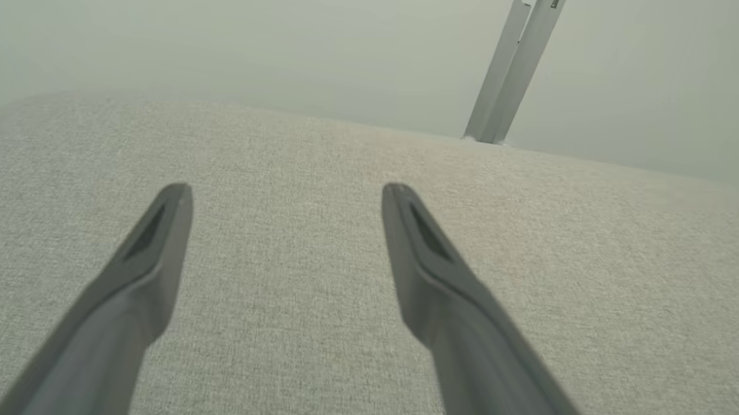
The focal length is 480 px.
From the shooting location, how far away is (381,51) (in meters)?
0.746

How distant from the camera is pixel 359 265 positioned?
0.989ft

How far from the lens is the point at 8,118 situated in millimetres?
368

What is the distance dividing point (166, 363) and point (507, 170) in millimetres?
349

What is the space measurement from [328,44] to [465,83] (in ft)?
0.764

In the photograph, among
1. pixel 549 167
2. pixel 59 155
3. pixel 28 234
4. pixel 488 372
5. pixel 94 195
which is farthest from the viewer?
pixel 549 167

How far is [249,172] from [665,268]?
12.06 inches

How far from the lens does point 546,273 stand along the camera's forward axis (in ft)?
1.115

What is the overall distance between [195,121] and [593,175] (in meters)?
0.389

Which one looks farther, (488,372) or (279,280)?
(279,280)

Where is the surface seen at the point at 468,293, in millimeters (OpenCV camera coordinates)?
(15, 14, 82)

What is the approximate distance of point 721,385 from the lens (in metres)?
0.300

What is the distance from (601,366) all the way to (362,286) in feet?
0.436

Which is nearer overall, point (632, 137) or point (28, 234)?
point (28, 234)

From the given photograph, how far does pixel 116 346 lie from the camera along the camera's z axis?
65mm

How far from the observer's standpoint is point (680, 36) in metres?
0.795

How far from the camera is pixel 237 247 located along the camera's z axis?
11.30 inches

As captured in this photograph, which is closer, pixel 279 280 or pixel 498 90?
pixel 279 280

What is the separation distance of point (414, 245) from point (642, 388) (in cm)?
25.1

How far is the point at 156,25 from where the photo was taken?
26.26 inches

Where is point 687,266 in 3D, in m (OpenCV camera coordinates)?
(0.227, 0.042, 0.392)

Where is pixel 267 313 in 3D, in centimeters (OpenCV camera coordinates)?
(-5.5, 5.7, 25.4)

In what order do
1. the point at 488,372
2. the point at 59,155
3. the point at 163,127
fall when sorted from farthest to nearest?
1. the point at 163,127
2. the point at 59,155
3. the point at 488,372
